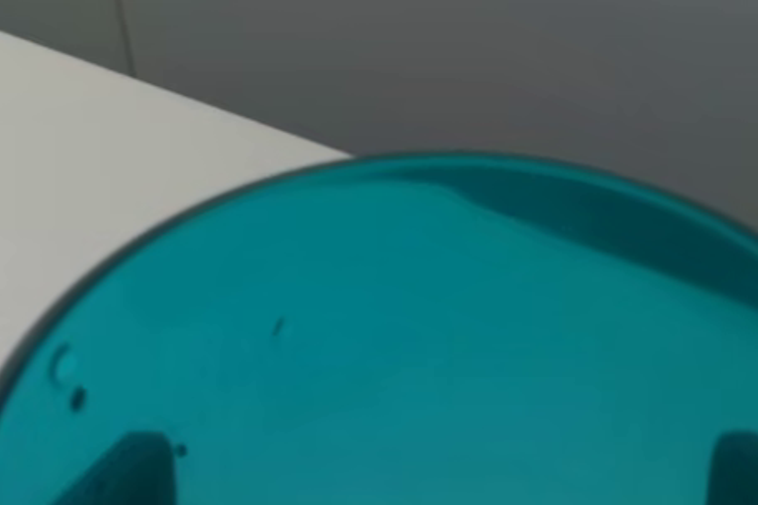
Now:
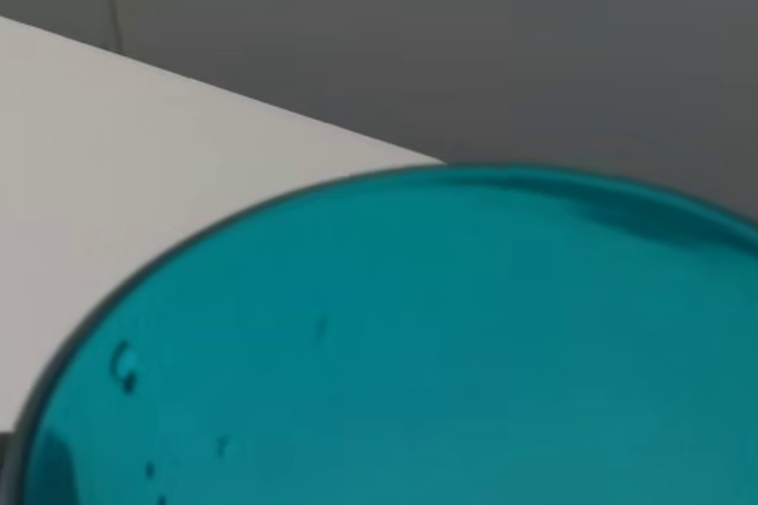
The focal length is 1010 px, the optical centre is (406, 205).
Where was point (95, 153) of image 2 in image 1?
[115, 176]
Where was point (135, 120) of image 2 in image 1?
[152, 143]
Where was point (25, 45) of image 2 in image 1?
[45, 67]
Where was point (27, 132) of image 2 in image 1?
[50, 154]
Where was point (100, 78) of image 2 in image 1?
[117, 101]
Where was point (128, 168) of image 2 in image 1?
[147, 191]
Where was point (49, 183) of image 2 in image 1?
[72, 205]
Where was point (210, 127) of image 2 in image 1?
[223, 150]
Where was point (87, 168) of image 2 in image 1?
[108, 190]
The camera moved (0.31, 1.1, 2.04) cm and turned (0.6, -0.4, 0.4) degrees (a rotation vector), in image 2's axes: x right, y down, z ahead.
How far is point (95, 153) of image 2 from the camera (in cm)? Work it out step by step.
Same point in image 1: (115, 176)
Lens distortion: small
Corrected for the turn = (115, 176) rotated by (-0.6, 0.4, -0.4) degrees = (123, 189)
Disparity in y = 189 − 153 = 36 px
Pixels from centre = 189 − 205 = -16 px
Depth = (focal length × move down − pixels from centre × move ahead) / disparity = (1010 × 1.1 − (-16) × 2.04) / 36 = (1111 − (-32.64)) / 36 = 1143.64 / 36 = 31.8 cm
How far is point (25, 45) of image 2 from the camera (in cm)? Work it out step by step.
Same point in image 1: (45, 67)
Lens distortion: small
Corrected for the turn = (45, 67) rotated by (-0.6, 0.4, -0.4) degrees = (53, 81)
Disparity in y = 81 − 45 = 36 px
Pixels from centre = 81 − 205 = -124 px
Depth = (focal length × move down − pixels from centre × move ahead) / disparity = (1010 × 1.1 − (-124) × 2.04) / 36 = (1111 − (-252.96)) / 36 = 1363.96 / 36 = 37.9 cm
